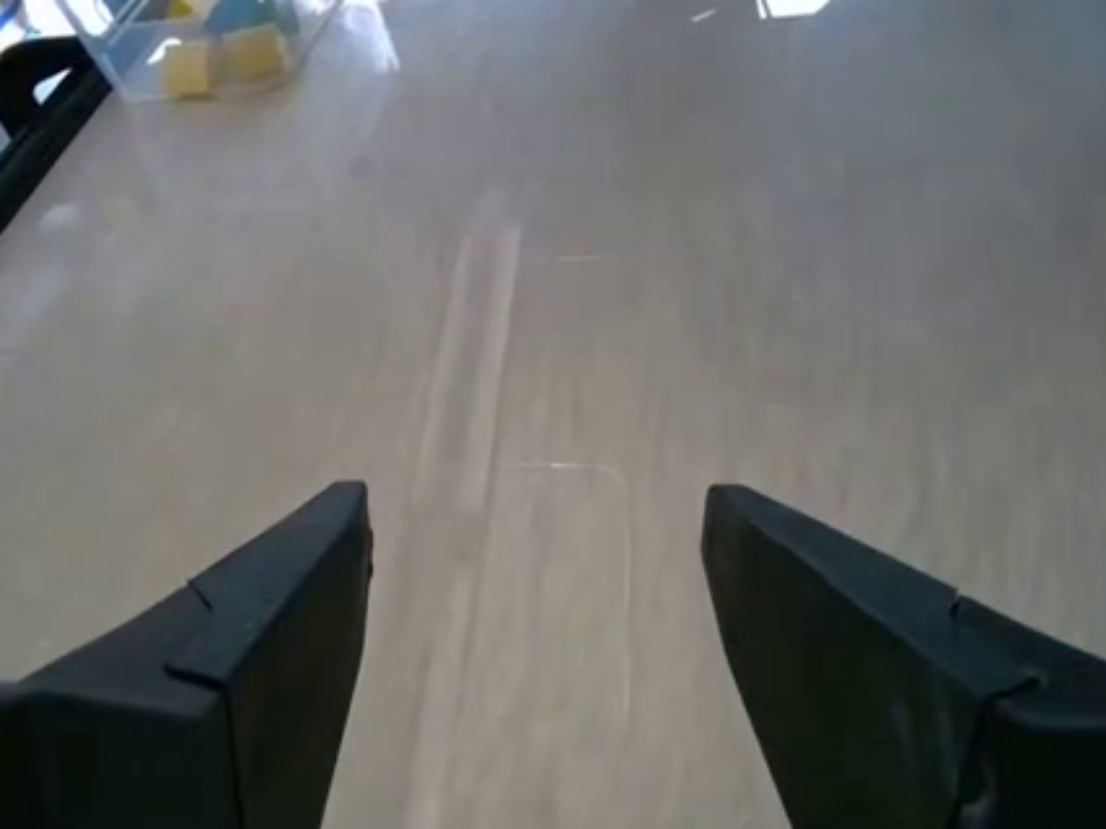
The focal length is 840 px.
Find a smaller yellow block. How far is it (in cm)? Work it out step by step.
Pixel: (255, 47)
Edges: (224, 61), (287, 45)
Span in pixels = √((287 − 224)² + (61 − 45)²) = 65 px
Real span ≈ 3.8 cm
Depth = focal length × real span / span in pixels = 840 × 3.8 / 65 = 49.1 cm
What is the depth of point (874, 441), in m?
0.264
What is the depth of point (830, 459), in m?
0.262
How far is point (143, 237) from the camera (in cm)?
41.8
